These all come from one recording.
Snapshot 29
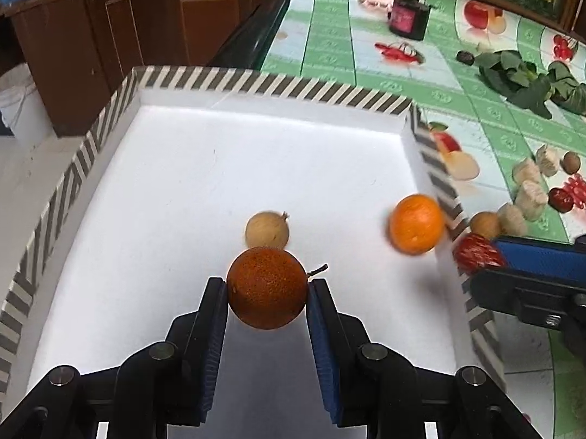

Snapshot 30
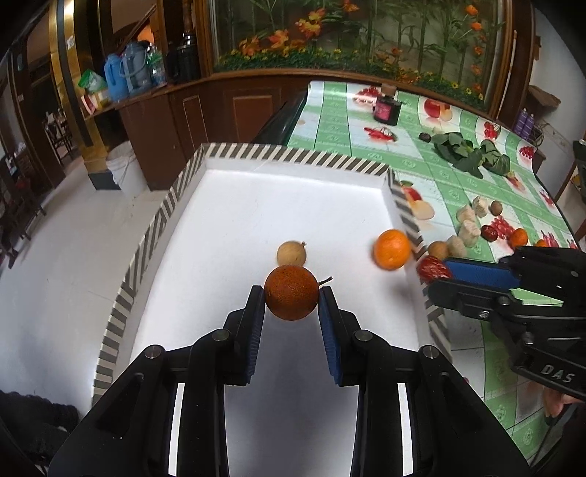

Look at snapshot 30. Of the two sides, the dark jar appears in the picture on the right.
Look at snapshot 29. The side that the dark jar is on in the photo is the right.
